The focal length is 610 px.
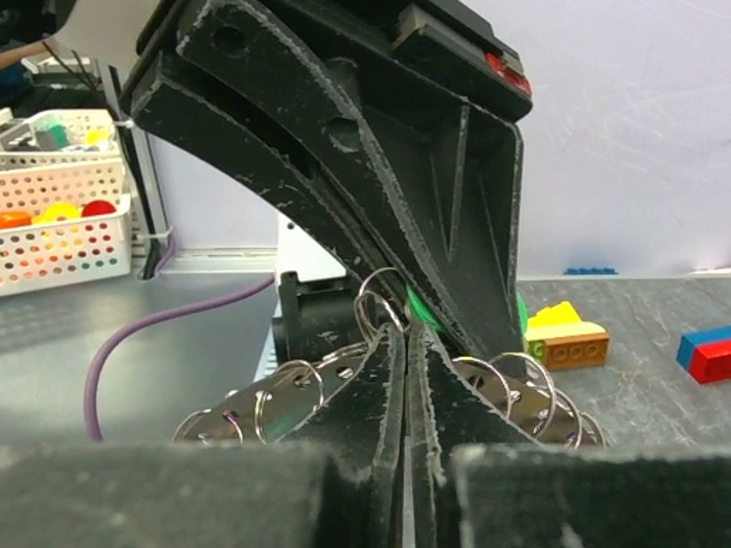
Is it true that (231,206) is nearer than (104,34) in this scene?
No

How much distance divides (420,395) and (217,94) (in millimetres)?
97

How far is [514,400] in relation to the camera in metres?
0.163

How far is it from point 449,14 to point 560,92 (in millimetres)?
567

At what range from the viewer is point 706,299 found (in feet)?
2.179

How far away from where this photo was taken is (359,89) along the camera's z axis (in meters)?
0.156

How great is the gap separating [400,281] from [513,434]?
0.085 m

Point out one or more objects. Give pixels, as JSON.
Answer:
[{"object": "flat silver keys", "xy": [279, 402]}]

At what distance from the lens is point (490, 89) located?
174 mm

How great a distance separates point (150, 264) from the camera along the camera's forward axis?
0.765 metres

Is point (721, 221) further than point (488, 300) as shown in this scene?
Yes

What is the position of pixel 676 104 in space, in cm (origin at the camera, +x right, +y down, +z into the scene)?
(36.0, -19.7, 67.6)

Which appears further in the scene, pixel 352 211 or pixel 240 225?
pixel 240 225

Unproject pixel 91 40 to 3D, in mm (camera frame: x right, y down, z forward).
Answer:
(-72, -62, 167)

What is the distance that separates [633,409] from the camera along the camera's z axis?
52.6cm

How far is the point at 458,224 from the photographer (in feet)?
0.550

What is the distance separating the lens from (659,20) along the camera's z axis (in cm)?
63.1

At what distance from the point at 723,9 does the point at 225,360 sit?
638 mm
